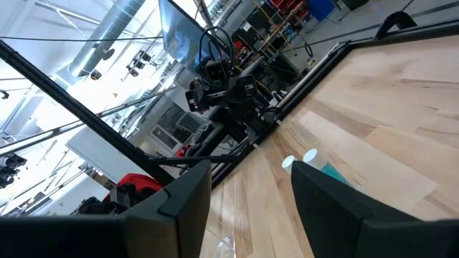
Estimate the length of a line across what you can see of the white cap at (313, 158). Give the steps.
Actual span ≈ 2.6 cm
Edges: (307, 153), (323, 167)
Span in pixels = √((323 − 307)² + (167 − 153)²) = 21 px
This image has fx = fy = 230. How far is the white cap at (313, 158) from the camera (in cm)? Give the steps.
Depth = focal length × actual span ÷ span in pixels = 230 × 2.6 ÷ 21 = 28.5 cm
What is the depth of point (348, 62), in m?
0.648
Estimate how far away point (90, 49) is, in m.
3.551
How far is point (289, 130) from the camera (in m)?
0.654
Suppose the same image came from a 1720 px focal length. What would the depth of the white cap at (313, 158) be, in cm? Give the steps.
Depth = focal length × actual span ÷ span in pixels = 1720 × 2.6 ÷ 21 = 213.0 cm
